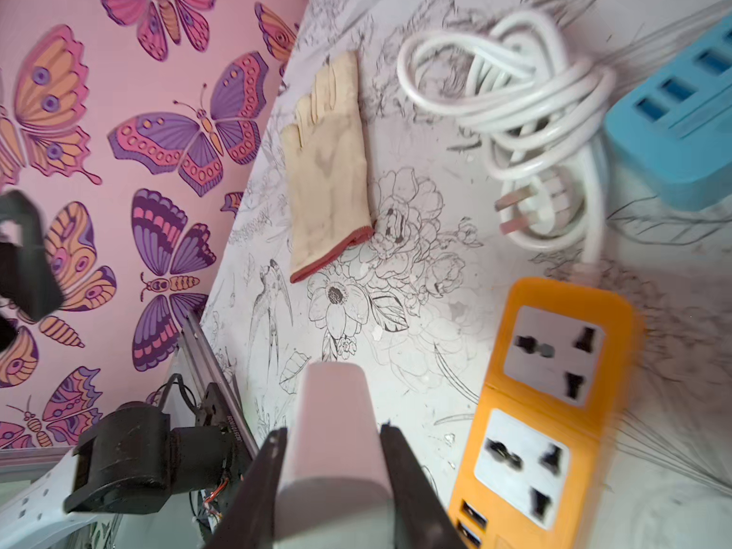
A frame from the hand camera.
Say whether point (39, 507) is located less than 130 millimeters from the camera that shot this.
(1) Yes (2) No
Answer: (2)
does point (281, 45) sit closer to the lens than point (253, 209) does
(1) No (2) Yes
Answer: (1)
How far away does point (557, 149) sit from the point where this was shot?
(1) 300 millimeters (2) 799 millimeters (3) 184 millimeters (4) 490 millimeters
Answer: (3)
